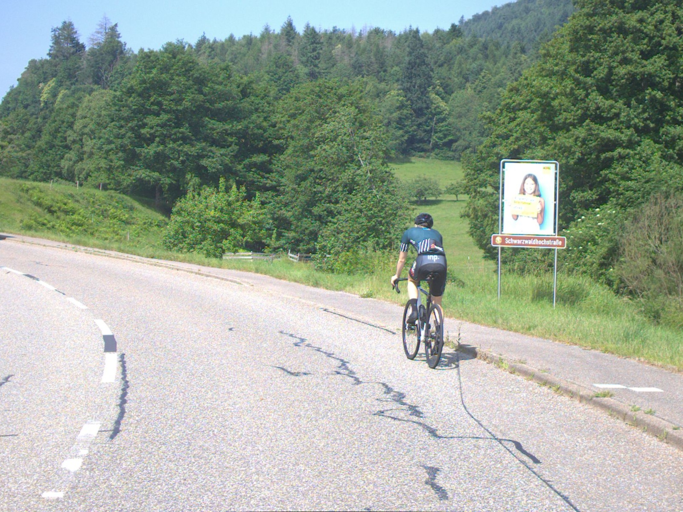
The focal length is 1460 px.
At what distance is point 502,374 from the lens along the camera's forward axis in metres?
15.4

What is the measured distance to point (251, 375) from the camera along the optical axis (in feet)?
49.7

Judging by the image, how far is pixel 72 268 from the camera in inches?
1556

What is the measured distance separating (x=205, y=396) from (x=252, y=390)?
1.95ft

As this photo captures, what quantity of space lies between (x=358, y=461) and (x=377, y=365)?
21.3ft

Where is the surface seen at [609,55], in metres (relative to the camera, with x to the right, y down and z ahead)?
(13.84, -10.30, 75.56)

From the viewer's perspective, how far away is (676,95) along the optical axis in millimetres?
73409

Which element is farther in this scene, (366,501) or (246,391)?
(246,391)

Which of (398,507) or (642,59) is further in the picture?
(642,59)

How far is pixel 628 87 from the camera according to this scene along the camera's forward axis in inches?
2978

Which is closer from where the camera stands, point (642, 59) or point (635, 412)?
point (635, 412)

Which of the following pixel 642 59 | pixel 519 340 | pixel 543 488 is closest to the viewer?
pixel 543 488

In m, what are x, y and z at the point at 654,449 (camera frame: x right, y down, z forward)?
(2.18, 1.34, 10.24)

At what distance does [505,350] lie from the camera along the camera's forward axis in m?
17.4

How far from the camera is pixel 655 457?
9900mm

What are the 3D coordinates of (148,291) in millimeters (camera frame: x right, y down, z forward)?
(-4078, 736, 30874)

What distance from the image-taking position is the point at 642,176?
7352 cm

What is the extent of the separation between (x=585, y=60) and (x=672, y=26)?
18.0 ft

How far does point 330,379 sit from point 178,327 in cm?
706

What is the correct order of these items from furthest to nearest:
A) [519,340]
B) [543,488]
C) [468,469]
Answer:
1. [519,340]
2. [468,469]
3. [543,488]

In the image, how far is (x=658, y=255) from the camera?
2489 inches

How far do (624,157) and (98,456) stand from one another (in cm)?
6918

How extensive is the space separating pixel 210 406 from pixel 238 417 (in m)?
0.71
